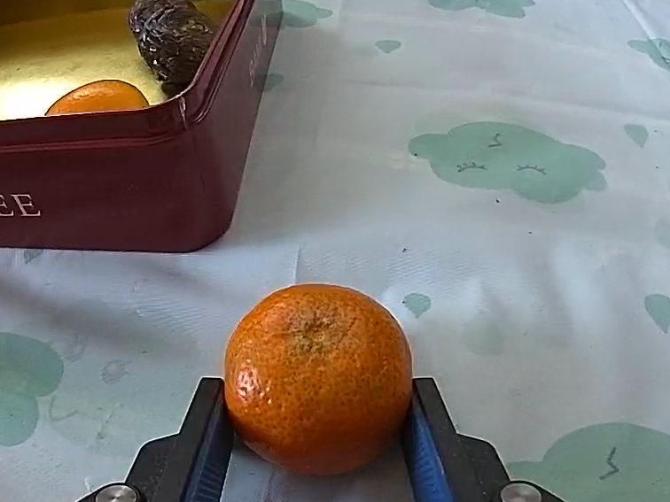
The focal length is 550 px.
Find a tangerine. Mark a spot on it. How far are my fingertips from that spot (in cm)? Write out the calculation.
Where the fingertips would meet: at (320, 405), depth ≈ 12.9 cm
Tangerine: at (316, 364), depth ≈ 10.3 cm
Ahead = object depth - fingertip depth = 10.3 - 12.9 = -2.6 cm
Right of the fingertips ≈ -0.1 cm
Down from the fingertips ≈ -1.6 cm
Distance = √(ahead² + right² + down²) = √((-2.6)² + (-0.1)² + (-1.6)²) = 3.1 cm
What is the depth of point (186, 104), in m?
0.130
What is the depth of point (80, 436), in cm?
12.4
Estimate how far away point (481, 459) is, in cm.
9.0
